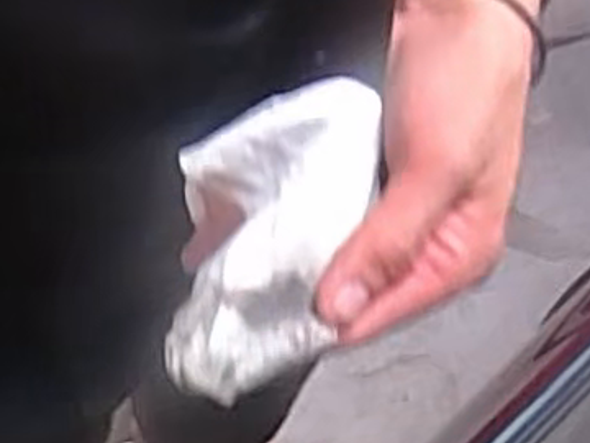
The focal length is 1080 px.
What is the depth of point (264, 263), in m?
0.363
